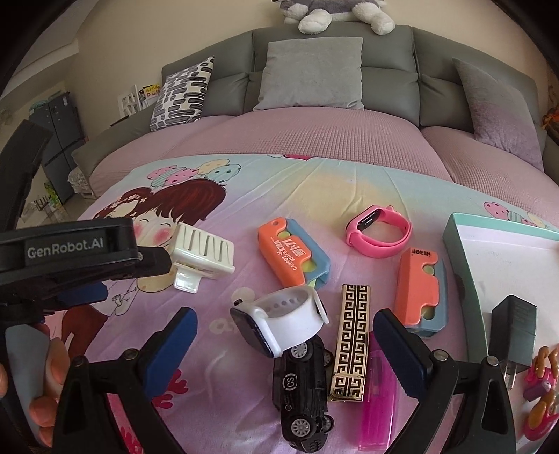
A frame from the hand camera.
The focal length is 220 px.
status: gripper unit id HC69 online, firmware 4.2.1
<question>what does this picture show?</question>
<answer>it shows a black gripper over a cartoon-print tablecloth with assorted small objects and a tray, with a sofa in the background.</answer>
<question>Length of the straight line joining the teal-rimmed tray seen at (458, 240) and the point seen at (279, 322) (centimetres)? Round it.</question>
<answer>16 centimetres</answer>
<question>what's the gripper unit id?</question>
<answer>the gripper unit id is HC69.</answer>
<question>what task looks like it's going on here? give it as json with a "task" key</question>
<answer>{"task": "picking up small items from the table, possibly to put them in the tray"}</answer>
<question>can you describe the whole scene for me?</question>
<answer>a black gripper reaches over a table covered with a colorful cartoon-print cloth, where a bunch of small items are spread out, including a pink ring-shaped thing, orange and blue objects and a black toy car. a white tray with a teal rim sits on the right with a few things in it. behind the table there's a pink and grey sofa with cushions and a plush toy on top.</answer>
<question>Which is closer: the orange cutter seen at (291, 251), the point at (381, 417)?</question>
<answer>the point at (381, 417)</answer>
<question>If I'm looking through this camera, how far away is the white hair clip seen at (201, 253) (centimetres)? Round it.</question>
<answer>15 centimetres</answer>
